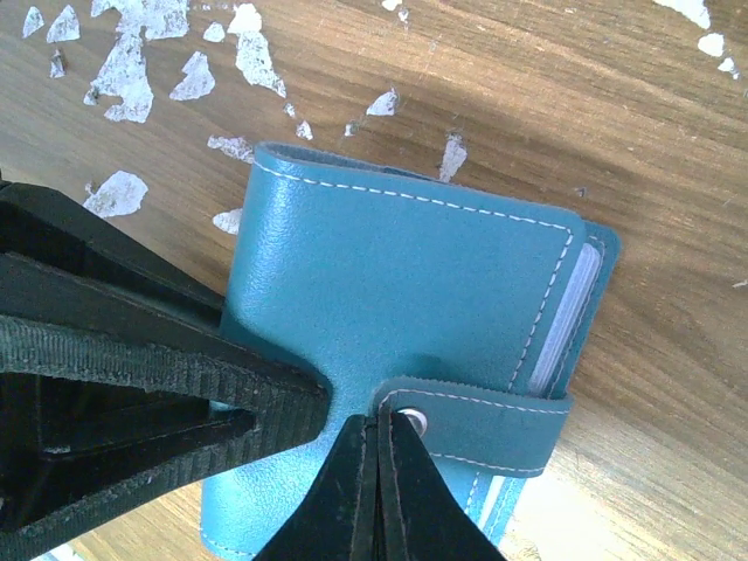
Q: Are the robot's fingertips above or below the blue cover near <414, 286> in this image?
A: below
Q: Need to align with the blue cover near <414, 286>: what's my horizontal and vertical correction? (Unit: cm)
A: right 0.7 cm; up 3.1 cm
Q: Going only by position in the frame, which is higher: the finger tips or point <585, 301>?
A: point <585, 301>
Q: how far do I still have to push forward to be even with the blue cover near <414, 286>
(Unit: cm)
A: around 1.0 cm
